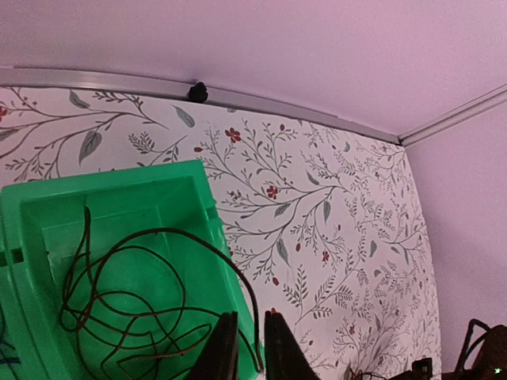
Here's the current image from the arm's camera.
depth reading for the green plastic bin @ [37, 340] (centimetres) = 8.4
the green plastic bin @ [37, 340] left-right offset relative to the gripper (centimetres; use signs: + is left) = 9.9
Image up/down needed from the gripper's centerline for the green plastic bin @ [37, 340] = down
